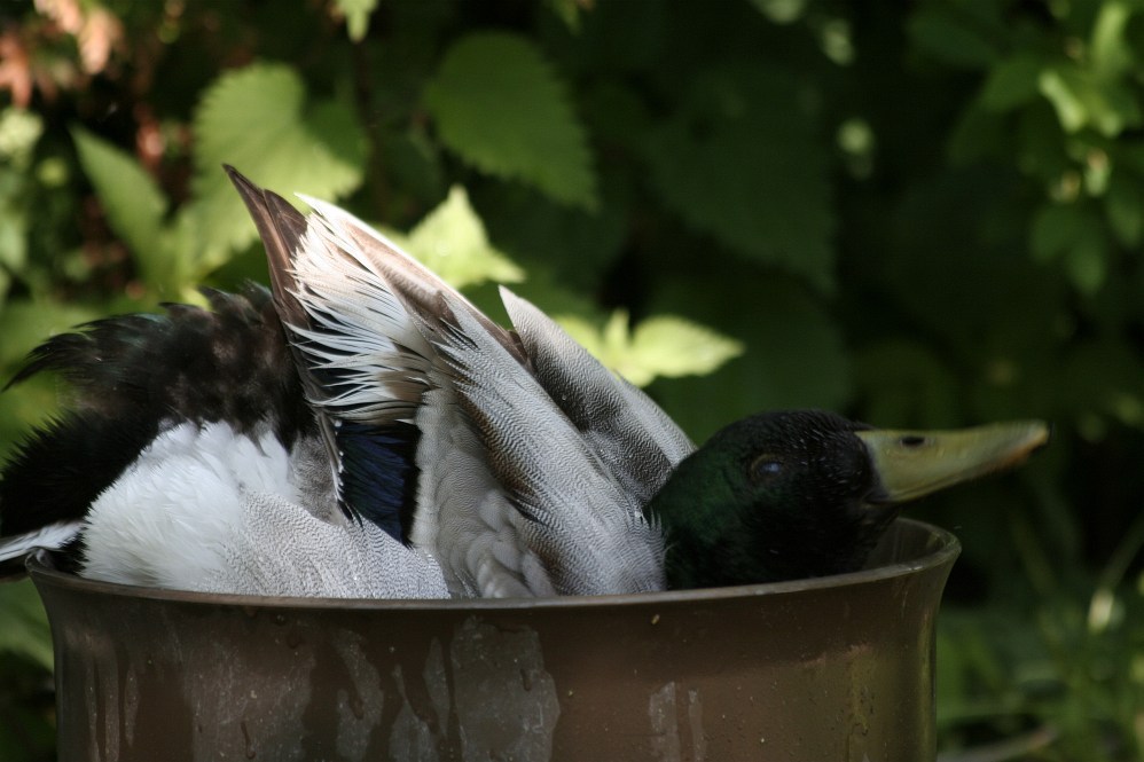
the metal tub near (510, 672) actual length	28.0 centimeters
